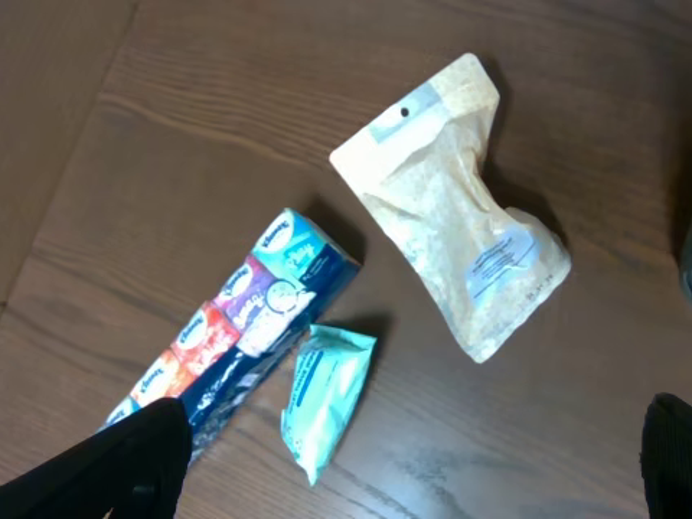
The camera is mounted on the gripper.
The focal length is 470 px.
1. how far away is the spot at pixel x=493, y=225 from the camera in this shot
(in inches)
13.7
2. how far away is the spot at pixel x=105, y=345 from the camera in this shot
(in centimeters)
50.5
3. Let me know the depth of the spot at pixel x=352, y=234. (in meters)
0.443
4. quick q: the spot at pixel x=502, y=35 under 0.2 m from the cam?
No.
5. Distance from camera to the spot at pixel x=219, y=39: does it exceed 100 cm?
No.
